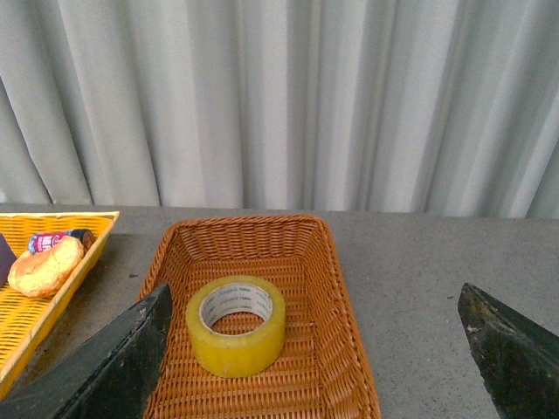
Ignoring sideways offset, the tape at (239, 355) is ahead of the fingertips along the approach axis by 156 mm.
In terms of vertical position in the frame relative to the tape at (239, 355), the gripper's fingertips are further up.
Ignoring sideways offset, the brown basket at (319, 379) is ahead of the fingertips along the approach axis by 159 mm.
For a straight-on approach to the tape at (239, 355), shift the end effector 49 mm to the left and 231 mm down.
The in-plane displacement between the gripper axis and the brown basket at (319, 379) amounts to 34 mm to the right and 274 mm down.
